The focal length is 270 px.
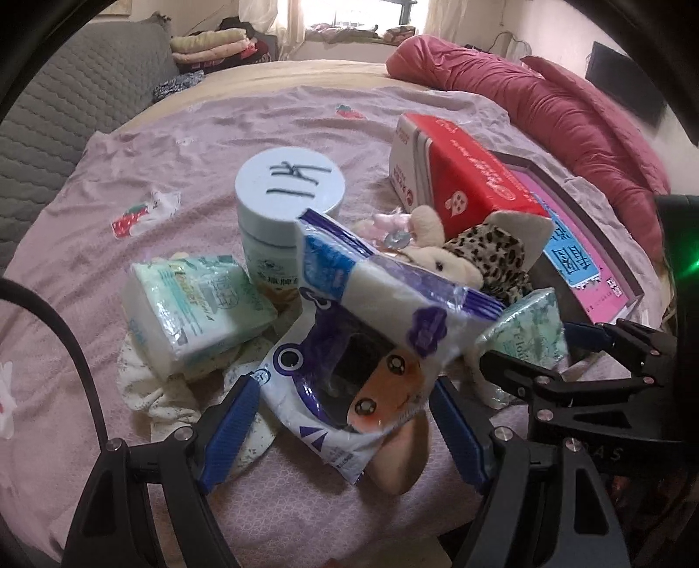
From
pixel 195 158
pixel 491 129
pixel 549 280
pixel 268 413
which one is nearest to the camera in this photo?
pixel 268 413

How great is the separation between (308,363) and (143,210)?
274mm

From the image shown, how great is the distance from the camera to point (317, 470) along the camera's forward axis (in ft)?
0.403

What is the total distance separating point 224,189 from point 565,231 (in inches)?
17.44

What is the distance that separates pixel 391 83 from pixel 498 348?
1.032m

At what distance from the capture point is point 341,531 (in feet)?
0.357

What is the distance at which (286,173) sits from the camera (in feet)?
0.338

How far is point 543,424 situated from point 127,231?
1.148 ft

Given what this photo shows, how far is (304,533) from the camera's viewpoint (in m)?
0.106

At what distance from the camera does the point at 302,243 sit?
9.0 cm

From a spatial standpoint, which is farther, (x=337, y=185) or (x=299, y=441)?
(x=299, y=441)

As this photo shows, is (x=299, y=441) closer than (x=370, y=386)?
No

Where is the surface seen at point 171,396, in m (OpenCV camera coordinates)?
(-0.086, 0.045, 0.106)

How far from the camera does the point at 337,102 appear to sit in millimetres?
437

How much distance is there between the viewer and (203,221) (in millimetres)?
209

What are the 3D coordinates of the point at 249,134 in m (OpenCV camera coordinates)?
(-0.152, -0.268, 0.339)

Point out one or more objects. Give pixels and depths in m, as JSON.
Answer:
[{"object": "purple-white plastic tissue packet", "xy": [350, 376], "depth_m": 0.110}]

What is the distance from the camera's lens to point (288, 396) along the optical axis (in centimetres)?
10.8
